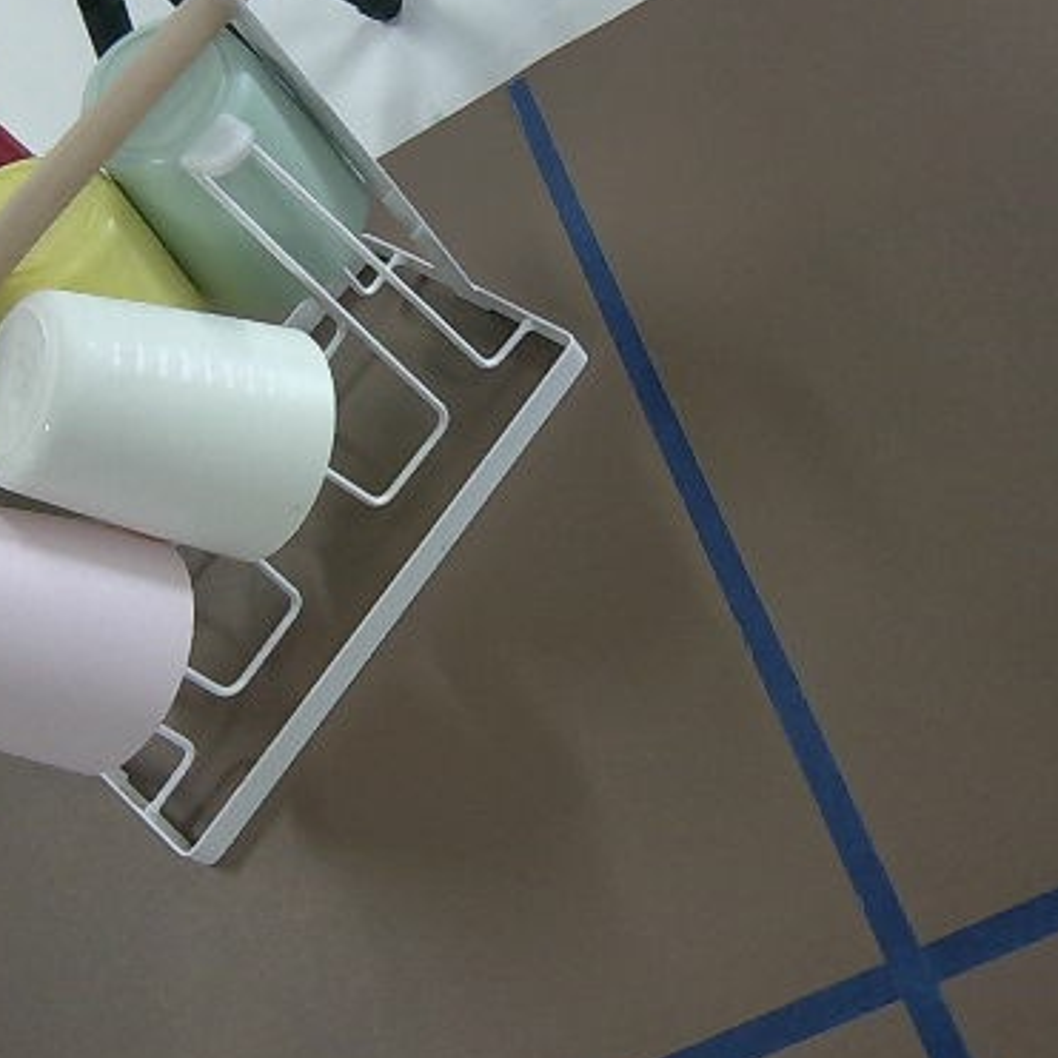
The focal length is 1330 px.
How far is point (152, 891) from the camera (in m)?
0.462
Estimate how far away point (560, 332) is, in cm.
48.7
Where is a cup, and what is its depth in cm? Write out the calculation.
Location: (172, 426)
Edge pixels: (126, 527), (180, 311)
Size in the image = sqrt((180 - 126)^2 + (527 - 311)^2) = 223 px
True size ≈ 6.5 cm
Depth = focal length * true size / size in the image = 1330 * 6.5 / 223 = 38.8 cm
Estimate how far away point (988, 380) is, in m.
0.421
